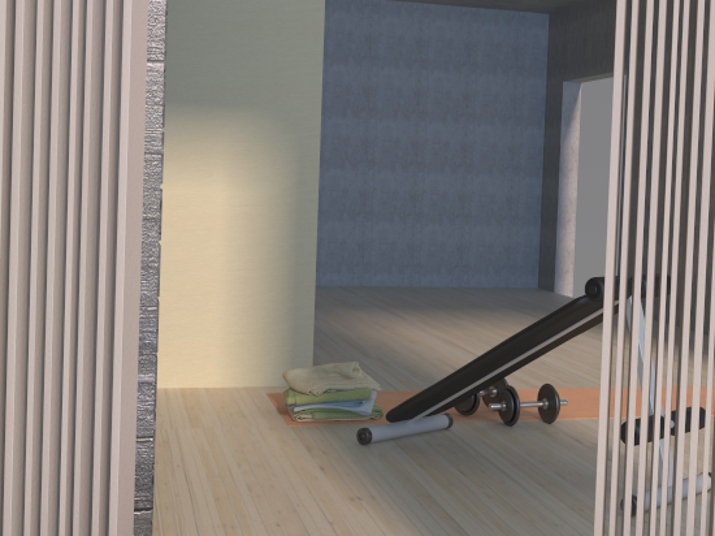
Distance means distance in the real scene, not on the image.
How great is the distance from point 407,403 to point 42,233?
2562mm

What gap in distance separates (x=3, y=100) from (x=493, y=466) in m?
2.69

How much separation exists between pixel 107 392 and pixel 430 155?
30.5ft

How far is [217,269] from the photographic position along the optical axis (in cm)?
568

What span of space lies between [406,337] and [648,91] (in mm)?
5458

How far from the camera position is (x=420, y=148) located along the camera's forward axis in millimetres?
11243

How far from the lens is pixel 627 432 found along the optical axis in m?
2.35

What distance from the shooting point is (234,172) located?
18.5 ft

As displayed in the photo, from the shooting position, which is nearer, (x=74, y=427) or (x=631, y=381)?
(x=74, y=427)

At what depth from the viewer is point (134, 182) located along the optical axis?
2.12 metres

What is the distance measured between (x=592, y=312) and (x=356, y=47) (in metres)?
7.45

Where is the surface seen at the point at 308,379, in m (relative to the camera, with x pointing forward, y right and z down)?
(5.10, -0.21, 0.48)

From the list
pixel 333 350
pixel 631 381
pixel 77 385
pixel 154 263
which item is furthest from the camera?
pixel 333 350

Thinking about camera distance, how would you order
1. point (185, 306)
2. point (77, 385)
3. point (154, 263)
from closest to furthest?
point (77, 385)
point (154, 263)
point (185, 306)

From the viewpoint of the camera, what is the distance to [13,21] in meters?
2.06

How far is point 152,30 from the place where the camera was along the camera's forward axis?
2575 millimetres

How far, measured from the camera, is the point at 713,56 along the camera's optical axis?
7.56 ft

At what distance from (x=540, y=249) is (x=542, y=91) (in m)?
1.59

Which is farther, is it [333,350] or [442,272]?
[442,272]

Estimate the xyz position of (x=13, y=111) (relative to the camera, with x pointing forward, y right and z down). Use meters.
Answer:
(2.05, -0.59, -0.27)

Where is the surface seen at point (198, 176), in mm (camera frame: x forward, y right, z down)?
(5619, -761, -443)

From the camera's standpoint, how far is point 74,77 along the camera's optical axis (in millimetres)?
2057
